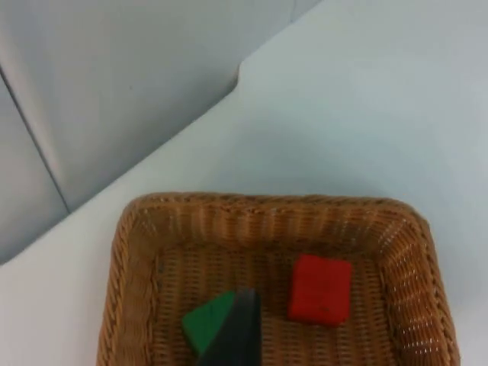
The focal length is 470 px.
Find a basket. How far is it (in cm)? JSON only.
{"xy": [185, 248], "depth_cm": 47.5}
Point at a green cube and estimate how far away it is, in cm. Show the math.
Position in the image: (202, 323)
Edge pixels: (189, 340), (223, 293)
Span in pixels = sqrt((223 - 189)^2 + (340 - 293)^2) = 58 px
Actual span: about 4.7 cm
Depth = focal length * actual span / span in pixels = 470 * 4.7 / 58 = 38.1 cm
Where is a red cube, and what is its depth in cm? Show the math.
Position in the image: (321, 286)
Edge pixels: (317, 323), (326, 259)
Span in pixels = sqrt((326 - 317)^2 + (323 - 259)^2) = 65 px
Actual span: about 5.8 cm
Depth = focal length * actual span / span in pixels = 470 * 5.8 / 65 = 41.9 cm
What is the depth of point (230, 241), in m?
0.478
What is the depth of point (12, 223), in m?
0.477
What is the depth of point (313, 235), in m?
0.479
